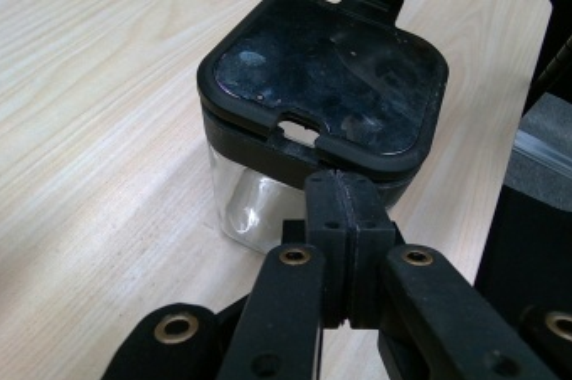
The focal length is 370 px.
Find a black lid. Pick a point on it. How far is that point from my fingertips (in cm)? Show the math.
Where the fingertips would meet: at (343, 208), depth ~ 11.2 cm
Black lid: at (315, 64), depth ~ 12.1 cm
Ahead = object depth - fingertip depth = 12.1 - 11.2 = 0.9 cm
Right of the fingertips ~ -0.9 cm
Down from the fingertips ~ -4.7 cm
Straight-line distance = sqrt(ahead**2 + right**2 + down**2) = sqrt(0.9**2 + (-0.9)**2 + (-4.7)**2) = 4.9 cm
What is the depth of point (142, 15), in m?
0.26
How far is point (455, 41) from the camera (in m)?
0.30
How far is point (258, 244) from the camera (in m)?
0.17
